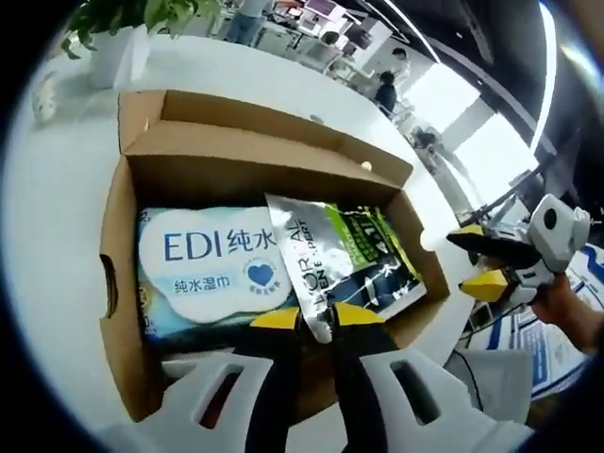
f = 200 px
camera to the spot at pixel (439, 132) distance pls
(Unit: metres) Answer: 3.946
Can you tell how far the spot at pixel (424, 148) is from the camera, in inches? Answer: 153.0
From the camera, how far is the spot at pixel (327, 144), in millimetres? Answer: 331
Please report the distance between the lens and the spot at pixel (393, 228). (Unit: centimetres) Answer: 24.1
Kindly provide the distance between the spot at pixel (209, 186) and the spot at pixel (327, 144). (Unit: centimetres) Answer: 25.2
